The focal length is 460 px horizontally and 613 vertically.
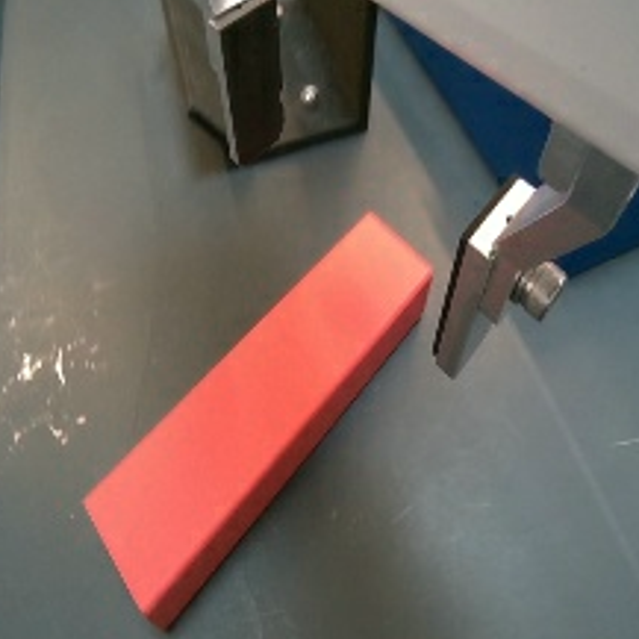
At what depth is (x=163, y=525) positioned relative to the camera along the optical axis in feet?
0.512

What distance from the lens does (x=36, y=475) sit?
19.0 centimetres

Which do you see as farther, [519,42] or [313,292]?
[313,292]

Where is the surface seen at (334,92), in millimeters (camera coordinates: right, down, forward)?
(9, -108, 291)

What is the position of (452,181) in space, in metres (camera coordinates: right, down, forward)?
(0.077, -0.061, 0.267)

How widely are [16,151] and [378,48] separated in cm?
24.0

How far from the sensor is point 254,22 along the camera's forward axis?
0.151 meters

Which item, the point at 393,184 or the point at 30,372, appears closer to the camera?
the point at 30,372

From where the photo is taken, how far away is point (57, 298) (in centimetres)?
22.9

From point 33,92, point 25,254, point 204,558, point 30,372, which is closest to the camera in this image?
point 204,558

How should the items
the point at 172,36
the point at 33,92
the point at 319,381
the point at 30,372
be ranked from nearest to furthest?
1. the point at 319,381
2. the point at 30,372
3. the point at 172,36
4. the point at 33,92

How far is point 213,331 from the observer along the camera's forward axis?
0.725ft

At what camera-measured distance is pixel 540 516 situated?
183 mm

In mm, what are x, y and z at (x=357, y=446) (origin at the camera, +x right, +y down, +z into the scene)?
(16, 41, 196)

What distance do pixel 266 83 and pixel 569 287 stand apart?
171 millimetres

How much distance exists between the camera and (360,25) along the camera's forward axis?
24.7cm

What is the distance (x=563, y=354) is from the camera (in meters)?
0.216

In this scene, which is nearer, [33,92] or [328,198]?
[328,198]

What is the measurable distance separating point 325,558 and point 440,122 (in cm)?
21.2

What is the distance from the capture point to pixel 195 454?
0.167m

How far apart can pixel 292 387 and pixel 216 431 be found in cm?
3.1

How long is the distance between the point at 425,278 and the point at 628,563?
115 mm

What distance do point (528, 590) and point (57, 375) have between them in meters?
0.210
